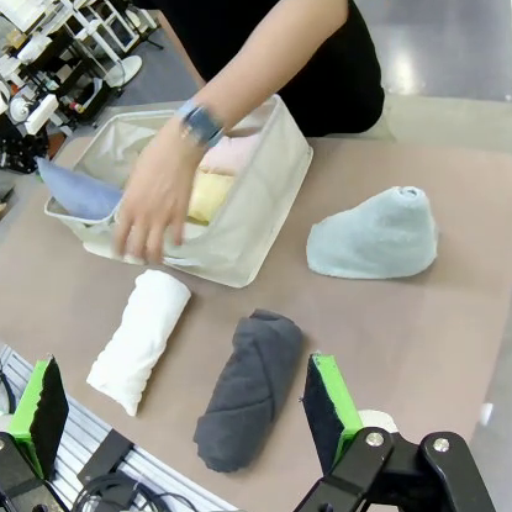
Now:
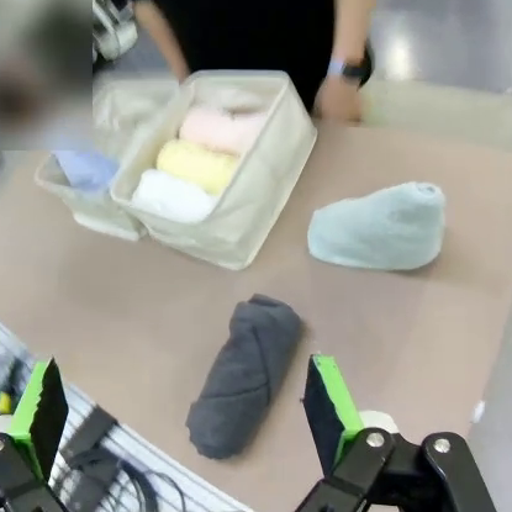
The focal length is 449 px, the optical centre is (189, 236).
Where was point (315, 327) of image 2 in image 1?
[317, 339]
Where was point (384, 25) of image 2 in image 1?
[385, 40]
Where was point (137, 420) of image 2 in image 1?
[147, 438]
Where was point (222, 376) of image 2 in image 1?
[226, 390]
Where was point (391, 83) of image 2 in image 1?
[395, 97]
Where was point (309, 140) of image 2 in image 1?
[304, 156]
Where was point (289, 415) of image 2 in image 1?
[293, 428]
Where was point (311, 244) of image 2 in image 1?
[310, 258]
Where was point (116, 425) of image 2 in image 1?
[133, 449]
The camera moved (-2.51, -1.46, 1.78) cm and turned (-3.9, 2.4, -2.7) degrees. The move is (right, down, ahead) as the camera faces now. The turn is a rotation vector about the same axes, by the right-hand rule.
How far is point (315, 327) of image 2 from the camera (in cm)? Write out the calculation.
Match in image 1: (317, 339)
Lens distortion: too large to triangulate
Estimated depth ≈ 56.9 cm
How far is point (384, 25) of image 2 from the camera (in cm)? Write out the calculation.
Match in image 1: (385, 40)
Lens distortion: too large to triangulate
Estimated depth ≈ 208.4 cm
